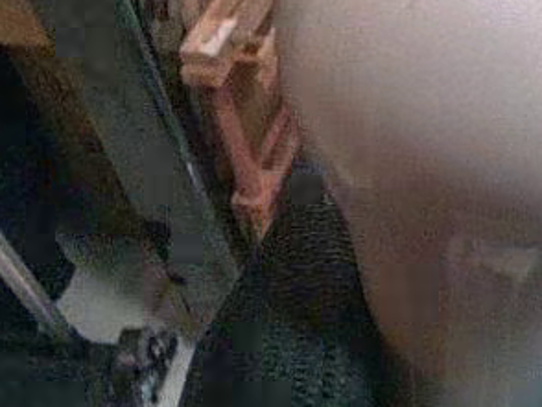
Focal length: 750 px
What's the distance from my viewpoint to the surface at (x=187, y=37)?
around 696 millimetres
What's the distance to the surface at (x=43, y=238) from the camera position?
around 1075 millimetres
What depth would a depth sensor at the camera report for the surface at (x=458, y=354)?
around 61 millimetres
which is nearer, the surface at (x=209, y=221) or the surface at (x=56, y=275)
the surface at (x=209, y=221)
